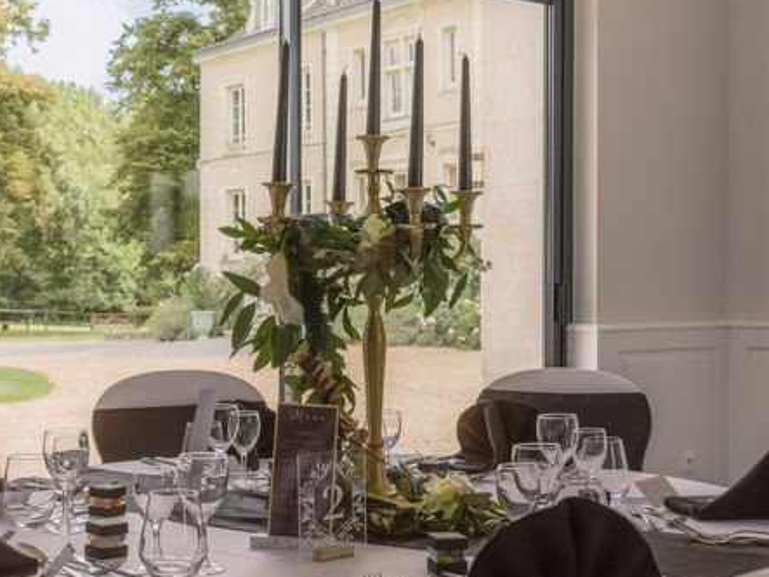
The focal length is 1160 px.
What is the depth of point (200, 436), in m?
2.162
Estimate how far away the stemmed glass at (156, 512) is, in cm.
173.2
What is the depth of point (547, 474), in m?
1.639
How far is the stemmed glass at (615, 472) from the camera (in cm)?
190.6
